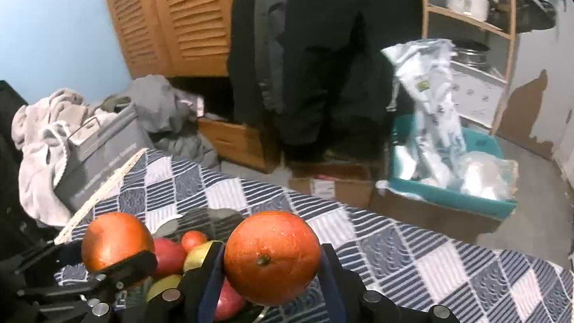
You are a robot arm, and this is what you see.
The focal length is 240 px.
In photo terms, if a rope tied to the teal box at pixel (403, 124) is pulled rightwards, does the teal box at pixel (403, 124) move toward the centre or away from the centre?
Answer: away from the centre
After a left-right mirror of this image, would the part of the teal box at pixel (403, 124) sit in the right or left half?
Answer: left
